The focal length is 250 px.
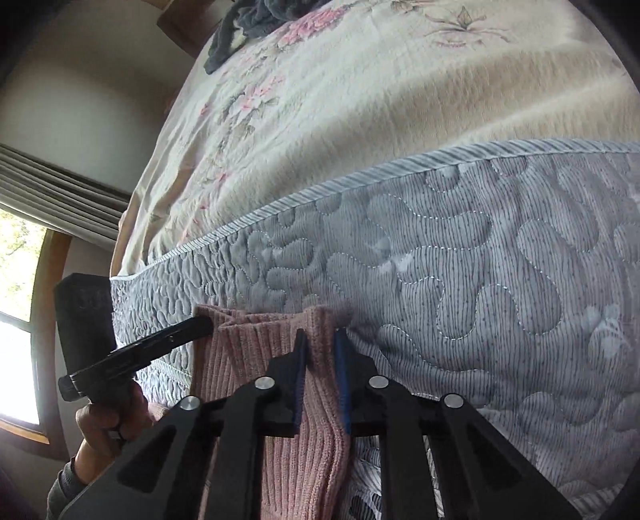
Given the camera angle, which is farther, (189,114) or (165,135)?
(165,135)

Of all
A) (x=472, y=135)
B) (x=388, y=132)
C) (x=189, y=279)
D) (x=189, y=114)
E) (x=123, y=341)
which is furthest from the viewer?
(x=189, y=114)

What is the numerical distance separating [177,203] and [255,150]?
203 millimetres

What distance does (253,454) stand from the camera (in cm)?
4.8

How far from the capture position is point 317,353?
11.4cm

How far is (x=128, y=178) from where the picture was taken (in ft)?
3.331

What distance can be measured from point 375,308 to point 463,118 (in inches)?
4.33

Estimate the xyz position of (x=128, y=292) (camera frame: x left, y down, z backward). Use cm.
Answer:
(41.9, 4.3, -41.8)

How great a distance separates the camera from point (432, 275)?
0.095 meters

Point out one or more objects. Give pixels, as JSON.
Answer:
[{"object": "bright window", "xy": [16, 320]}]

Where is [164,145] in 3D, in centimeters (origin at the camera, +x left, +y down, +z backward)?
(46.8, -38.1, -55.7)

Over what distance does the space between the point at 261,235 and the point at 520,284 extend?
16.4cm

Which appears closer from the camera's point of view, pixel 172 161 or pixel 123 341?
pixel 123 341

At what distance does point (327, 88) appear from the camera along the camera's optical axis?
0.607 ft

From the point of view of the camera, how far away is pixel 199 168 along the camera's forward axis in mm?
330

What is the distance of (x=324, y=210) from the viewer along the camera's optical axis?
0.143 metres

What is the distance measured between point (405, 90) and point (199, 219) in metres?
0.218

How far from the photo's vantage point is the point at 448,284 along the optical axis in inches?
3.52
